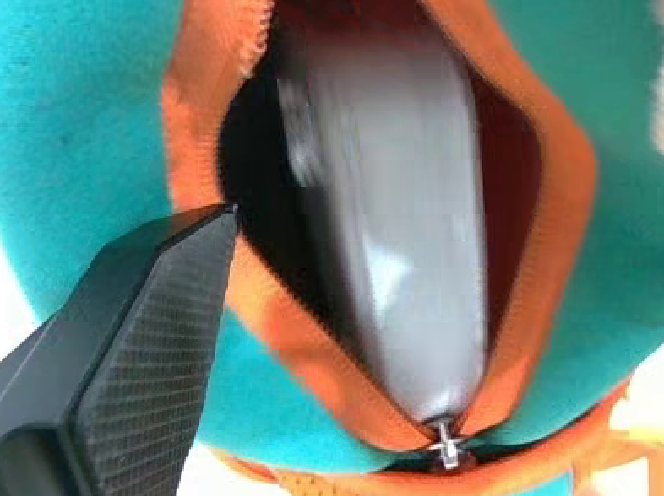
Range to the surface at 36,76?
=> About 0.083 m from the camera.
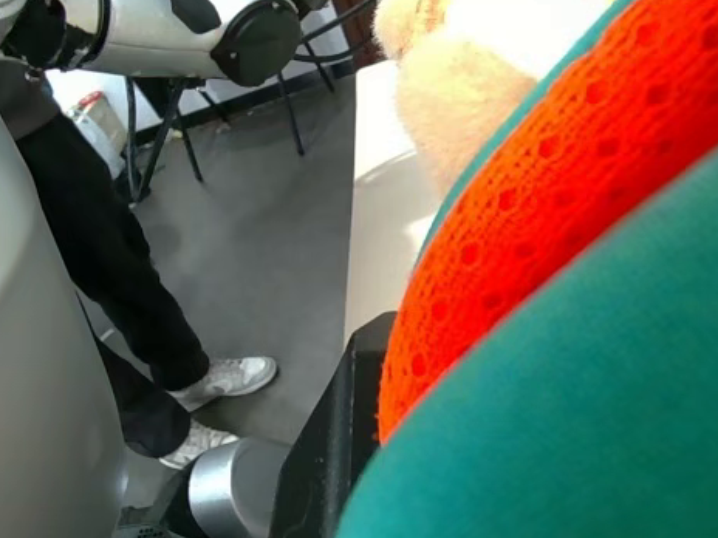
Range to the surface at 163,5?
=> About 0.341 m from the camera.
